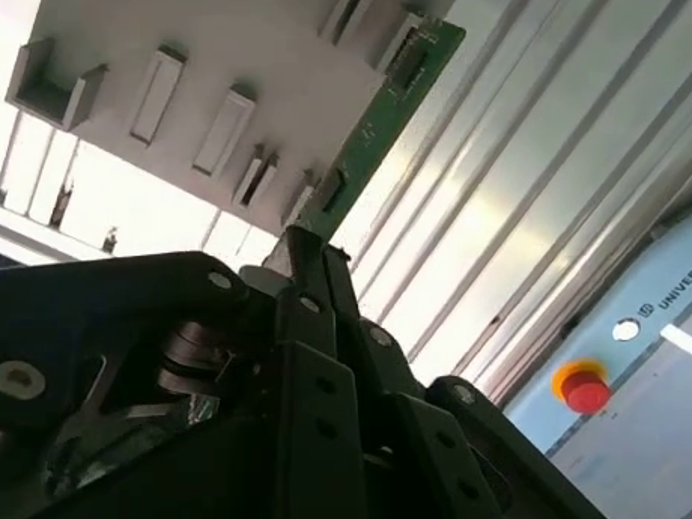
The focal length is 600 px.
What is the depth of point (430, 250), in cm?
41.5
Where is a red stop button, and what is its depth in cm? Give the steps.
Location: (585, 393)
Endpoints: (585, 372), (585, 412)
Span in the image = 412 − 372 = 40 px
Actual span ≈ 2.9 cm
Depth = focal length × actual span / span in the image = 600 × 2.9 / 40 = 43.5 cm
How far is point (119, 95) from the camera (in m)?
0.362
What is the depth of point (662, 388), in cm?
42.6
